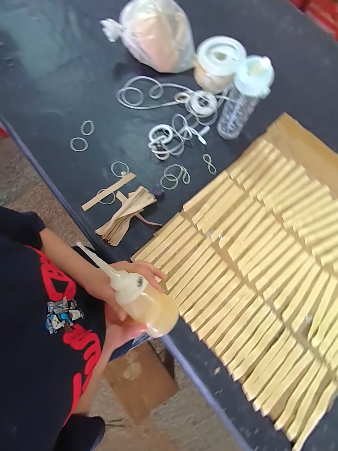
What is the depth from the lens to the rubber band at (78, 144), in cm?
61.4
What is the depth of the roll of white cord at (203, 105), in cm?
65.7
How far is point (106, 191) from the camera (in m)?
0.583
